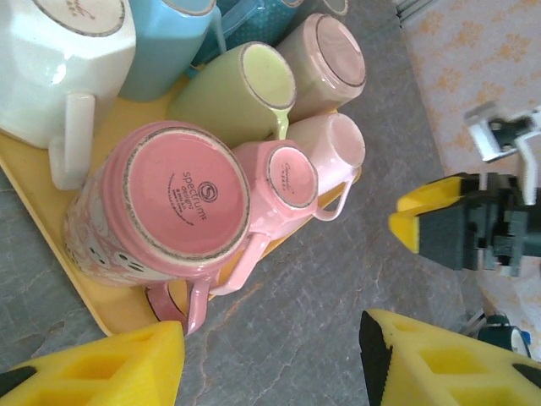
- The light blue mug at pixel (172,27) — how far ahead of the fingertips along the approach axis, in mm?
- 181 mm
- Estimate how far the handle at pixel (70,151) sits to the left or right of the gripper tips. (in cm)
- left: 11.9 cm
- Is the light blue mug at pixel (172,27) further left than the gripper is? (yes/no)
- yes
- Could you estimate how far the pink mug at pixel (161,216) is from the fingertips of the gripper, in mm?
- 92 mm
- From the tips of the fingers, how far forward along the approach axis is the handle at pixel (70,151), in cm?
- 11.9 cm
